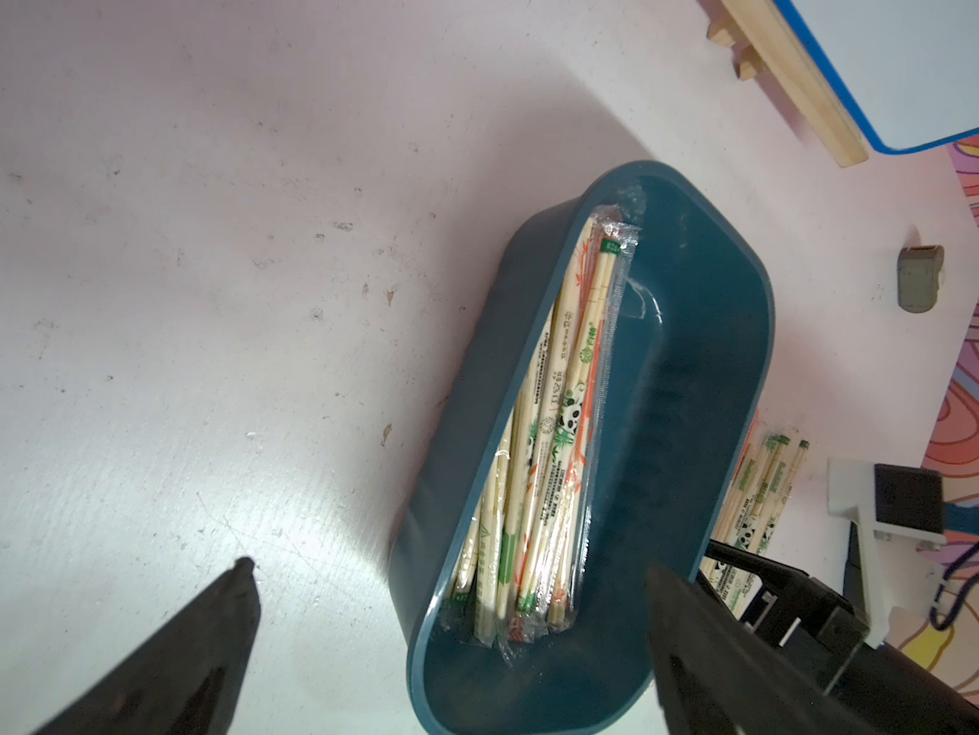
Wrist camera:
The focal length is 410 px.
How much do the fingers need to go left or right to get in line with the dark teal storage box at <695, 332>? Right 16.1 cm.
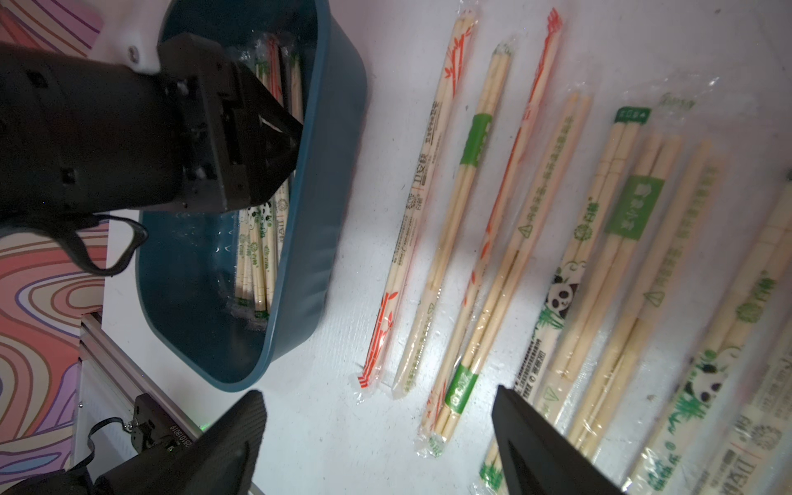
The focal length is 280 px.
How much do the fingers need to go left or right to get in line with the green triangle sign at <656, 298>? Right 12.6 cm.
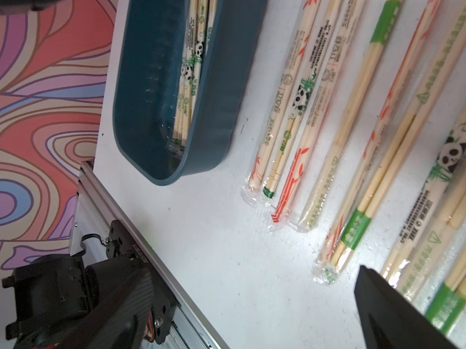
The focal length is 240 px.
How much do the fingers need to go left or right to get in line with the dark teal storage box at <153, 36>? Left 13.5 cm.
